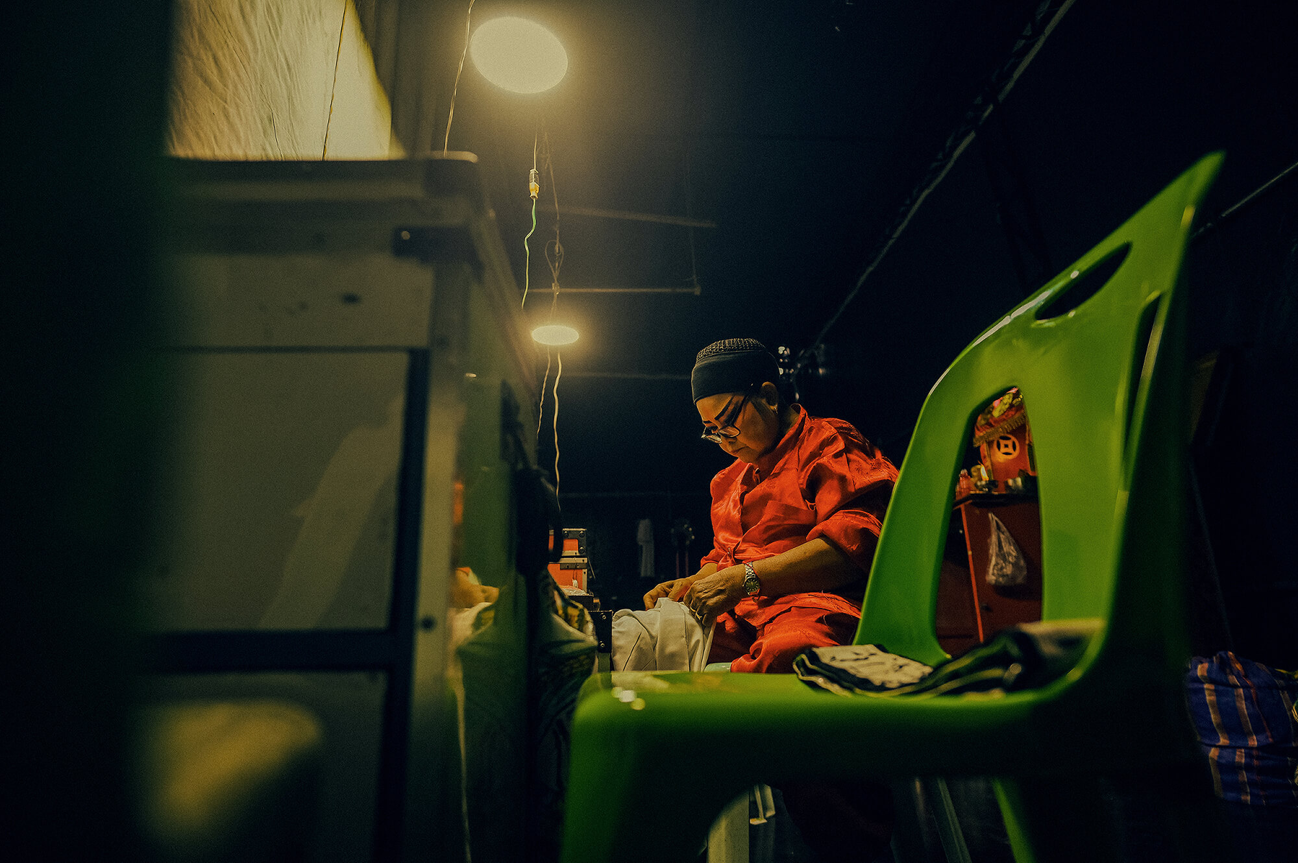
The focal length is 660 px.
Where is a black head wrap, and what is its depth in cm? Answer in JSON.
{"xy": [731, 367], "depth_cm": 147.9}
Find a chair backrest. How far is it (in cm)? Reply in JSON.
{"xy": [1075, 437], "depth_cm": 61.7}
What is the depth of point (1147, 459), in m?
0.512
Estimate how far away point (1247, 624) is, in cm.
171.7
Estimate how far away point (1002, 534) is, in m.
1.932
